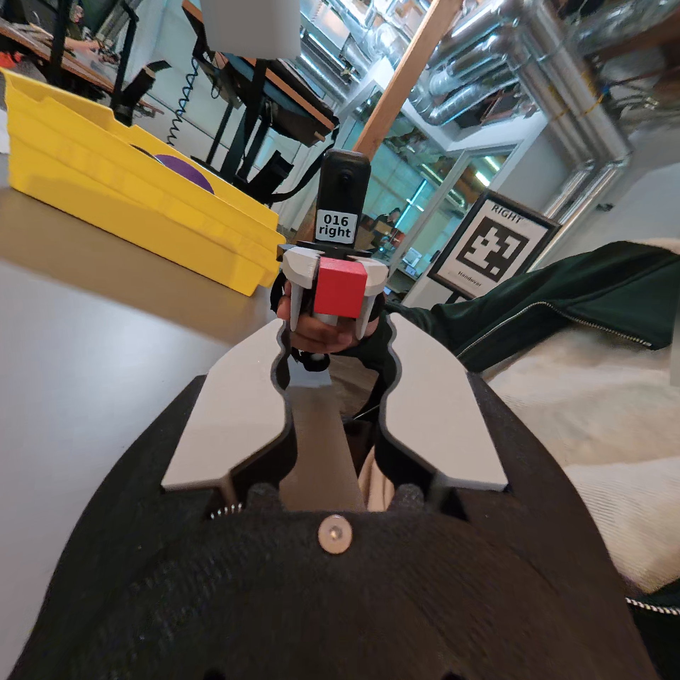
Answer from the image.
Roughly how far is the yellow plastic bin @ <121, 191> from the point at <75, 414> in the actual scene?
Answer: approx. 275 mm
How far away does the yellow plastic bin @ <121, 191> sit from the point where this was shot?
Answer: approx. 313 mm
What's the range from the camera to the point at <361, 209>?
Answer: approx. 276 mm
